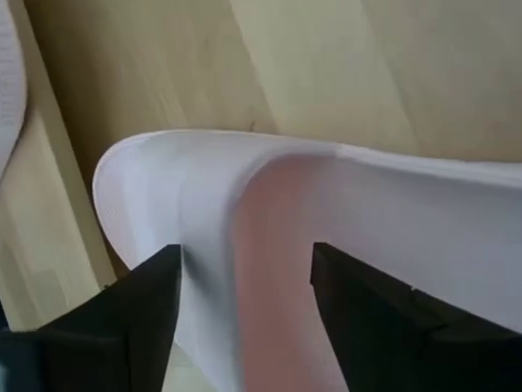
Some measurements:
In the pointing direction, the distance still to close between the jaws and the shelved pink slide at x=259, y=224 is 0.04 m.
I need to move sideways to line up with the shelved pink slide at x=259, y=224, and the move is 0.01 m to the right.
